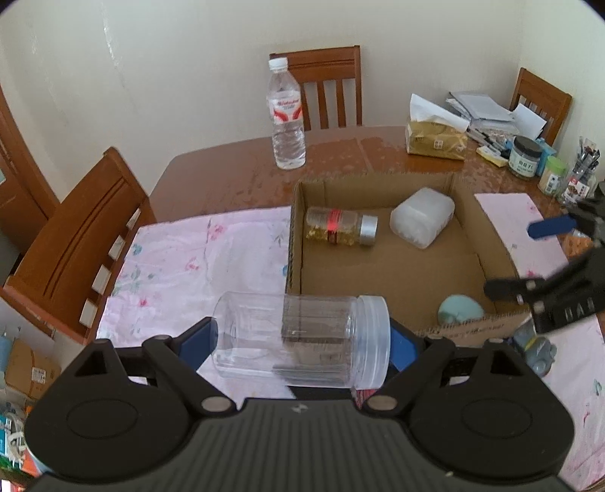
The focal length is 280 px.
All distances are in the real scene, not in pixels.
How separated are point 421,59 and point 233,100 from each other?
2.996ft

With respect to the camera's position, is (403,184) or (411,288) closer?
(411,288)

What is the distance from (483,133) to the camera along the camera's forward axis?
22.55 inches

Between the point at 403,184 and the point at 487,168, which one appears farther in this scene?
the point at 487,168

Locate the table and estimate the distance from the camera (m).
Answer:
(227, 177), 0.563 m

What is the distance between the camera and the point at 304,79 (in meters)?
1.040

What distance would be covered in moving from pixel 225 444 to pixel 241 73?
1.342 m

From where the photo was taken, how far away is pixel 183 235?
0.449 m

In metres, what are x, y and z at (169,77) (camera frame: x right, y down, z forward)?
(-0.604, -0.824, 1.021)

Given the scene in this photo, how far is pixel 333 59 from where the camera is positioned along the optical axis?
98.2 cm

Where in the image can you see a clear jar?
[298,340]

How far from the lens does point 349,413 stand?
2.20 inches

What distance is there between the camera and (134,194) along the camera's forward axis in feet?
1.825

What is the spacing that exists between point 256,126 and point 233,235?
101.9 cm

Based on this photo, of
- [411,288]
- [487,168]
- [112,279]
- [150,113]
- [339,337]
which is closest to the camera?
[339,337]

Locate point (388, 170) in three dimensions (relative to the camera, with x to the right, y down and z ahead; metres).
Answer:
(0.172, -0.162, 0.511)

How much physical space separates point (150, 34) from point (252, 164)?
3.291 feet

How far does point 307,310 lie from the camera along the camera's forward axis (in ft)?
0.436

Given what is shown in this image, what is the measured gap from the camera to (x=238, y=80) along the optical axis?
42.55 inches
